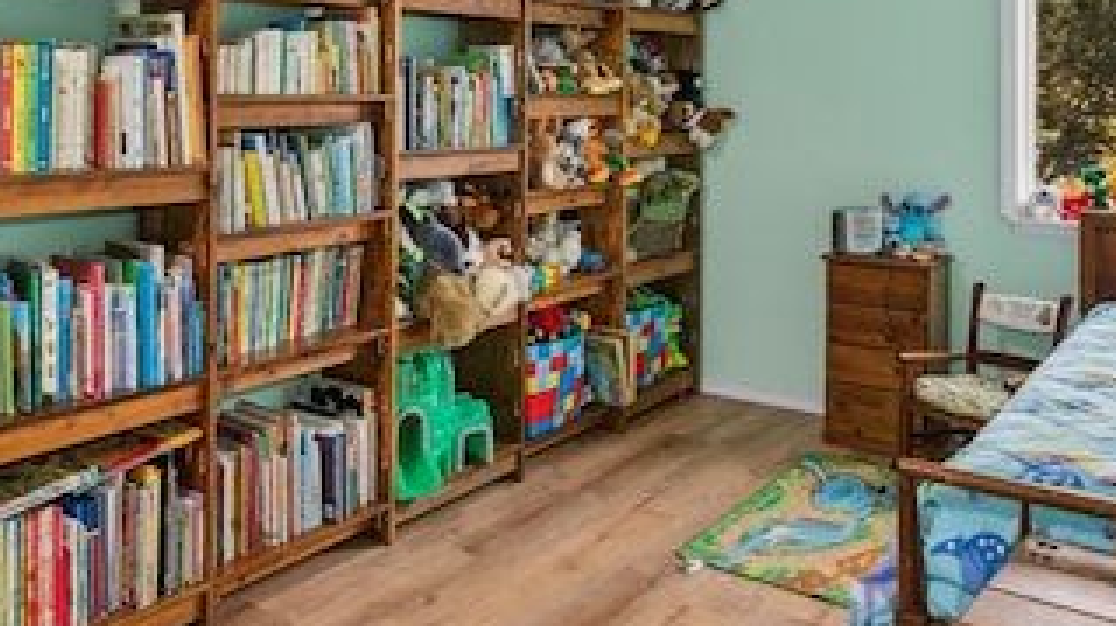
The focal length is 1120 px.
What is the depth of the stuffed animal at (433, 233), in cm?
363.5
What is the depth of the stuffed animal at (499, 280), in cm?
375.3
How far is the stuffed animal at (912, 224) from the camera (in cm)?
441.4
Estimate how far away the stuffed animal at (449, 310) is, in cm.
356.4
